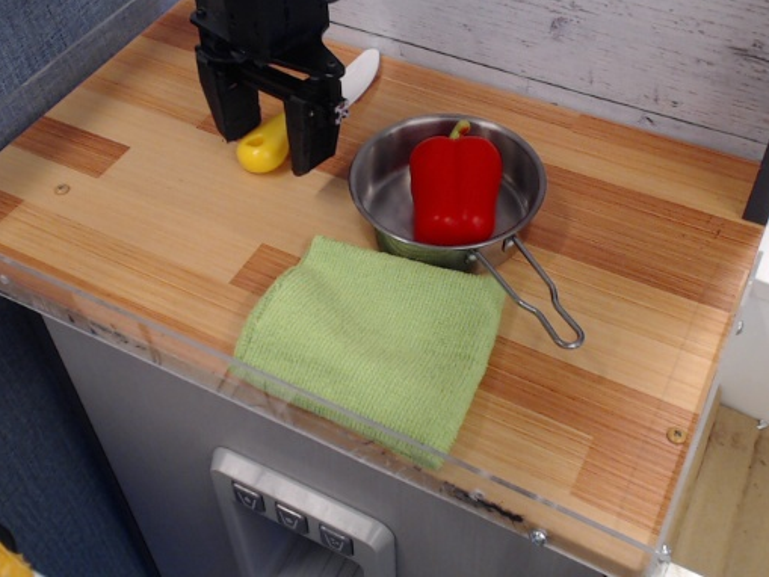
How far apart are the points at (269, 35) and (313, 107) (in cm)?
4.0
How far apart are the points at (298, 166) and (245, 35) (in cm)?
7.2
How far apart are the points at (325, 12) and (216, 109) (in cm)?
8.1
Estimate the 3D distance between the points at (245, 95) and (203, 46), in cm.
3.6
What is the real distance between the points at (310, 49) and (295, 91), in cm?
2.2
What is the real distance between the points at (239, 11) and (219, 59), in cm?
4.5
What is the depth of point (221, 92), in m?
0.49
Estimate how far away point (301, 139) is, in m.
0.46
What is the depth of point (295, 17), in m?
0.45
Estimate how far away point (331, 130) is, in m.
0.48
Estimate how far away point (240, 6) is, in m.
0.44
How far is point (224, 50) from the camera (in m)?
0.48
